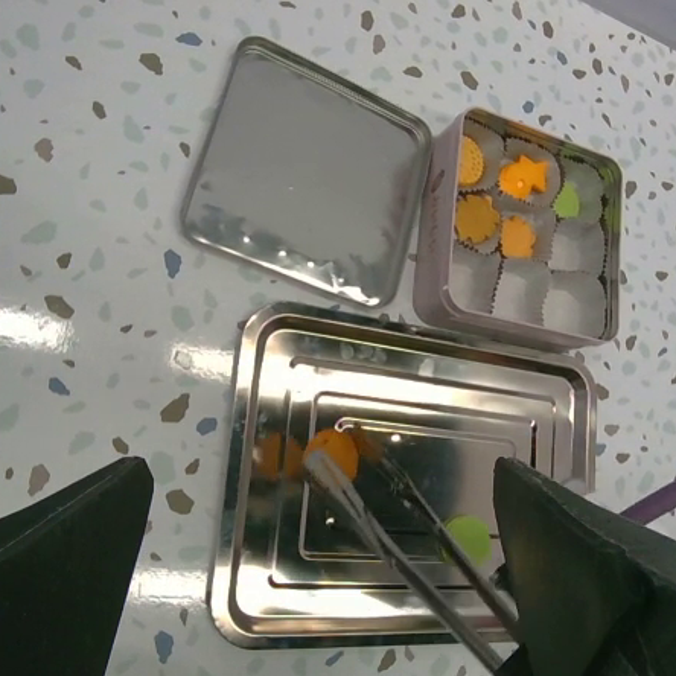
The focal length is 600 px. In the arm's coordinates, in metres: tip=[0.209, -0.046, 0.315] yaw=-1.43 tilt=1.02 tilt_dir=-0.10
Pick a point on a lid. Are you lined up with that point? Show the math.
Lid: at (306, 186)
Spot straight below the gripper: (180, 456)
Error right in the image: about 0.091 m
Error up in the image: about 0.221 m
Image right, in the arm's axes = (cos(yaw), sin(yaw)) = (cos(-1.43), sin(-1.43)) = (0.140, -0.990)
Image up, in the arm's axes = (-sin(yaw), cos(yaw)) = (0.990, 0.140)
Move = error right * image right + error up * image up = 0.091 * (0.140, -0.990) + 0.221 * (0.990, 0.140) = (0.232, -0.059) m
Goal = tip + move = (0.209, -0.046) + (0.232, -0.059) = (0.441, -0.105) m
Distance to move = sqrt(0.232^2 + (-0.059)^2) = 0.239 m
Lined up (within 0.02 m)? 0.239 >= 0.02, so no
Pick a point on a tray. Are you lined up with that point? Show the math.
Tray: at (455, 404)
Spot straight below the gripper: (180, 456)
Error right in the image: about 0.232 m
Error up in the image: about 0.046 m
Image right, in the arm's axes = (cos(yaw), sin(yaw)) = (cos(-1.43), sin(-1.43)) = (0.140, -0.990)
Image up, in the arm's axes = (-sin(yaw), cos(yaw)) = (0.990, 0.140)
Move = error right * image right + error up * image up = 0.232 * (0.140, -0.990) + 0.046 * (0.990, 0.140) = (0.078, -0.223) m
Goal = tip + move = (0.209, -0.046) + (0.078, -0.223) = (0.287, -0.269) m
Distance to move = sqrt(0.078^2 + (-0.223)^2) = 0.236 m
Lined up (within 0.02 m)? 0.236 >= 0.02, so no
